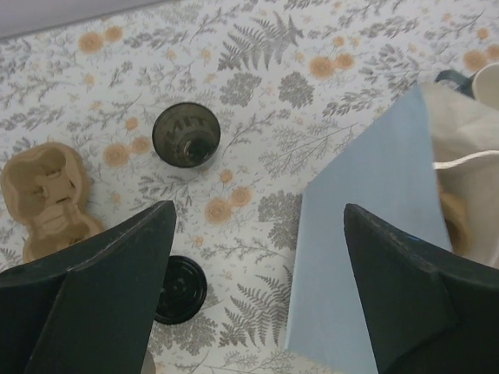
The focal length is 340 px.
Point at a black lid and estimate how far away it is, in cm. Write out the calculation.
Pixel: (184, 285)
Edges: (176, 323), (191, 260)
Size in the image = √((191 - 176)² + (323 - 260)²) = 65 px
Actual size ≈ 8.5 cm
Depth = focal length · actual size / size in the image = 340 · 8.5 / 65 = 44.5 cm
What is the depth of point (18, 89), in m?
0.548
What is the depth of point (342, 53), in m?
0.570
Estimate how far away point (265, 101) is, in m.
0.551
